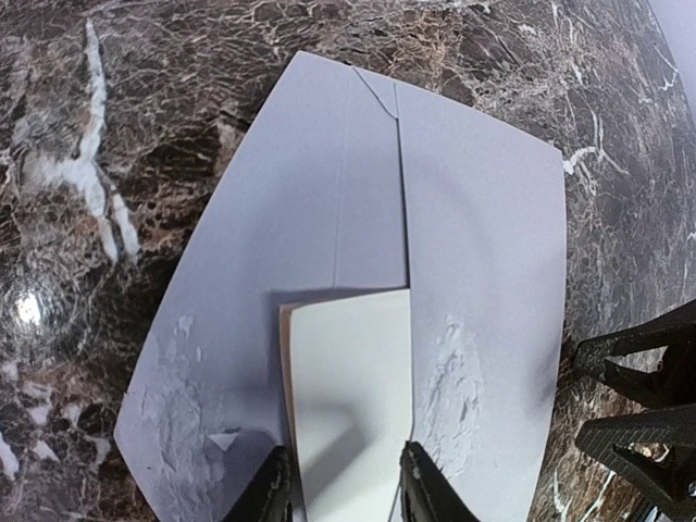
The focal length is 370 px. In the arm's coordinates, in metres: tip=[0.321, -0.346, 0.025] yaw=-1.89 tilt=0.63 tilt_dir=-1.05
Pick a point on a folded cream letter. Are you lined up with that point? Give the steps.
Folded cream letter: at (348, 381)
Spot straight below the gripper: (337, 451)
Error right in the image ~ 0.004 m
Error up in the image ~ 0.021 m
Image right, in the arm's axes = (cos(yaw), sin(yaw)) = (cos(-1.89), sin(-1.89)) = (-0.314, -0.949)
Image up, in the arm's axes = (-sin(yaw), cos(yaw)) = (0.949, -0.314)
Move = error right * image right + error up * image up = 0.004 * (-0.314, -0.949) + 0.021 * (0.949, -0.314) = (0.019, -0.010) m
Target = tip + move = (0.321, -0.346) + (0.019, -0.010) = (0.340, -0.356) m
Length of the move = sqrt(0.019**2 + (-0.010)**2) = 0.021 m
Lined up (within 0.02 m)? 0.021 >= 0.02, so no
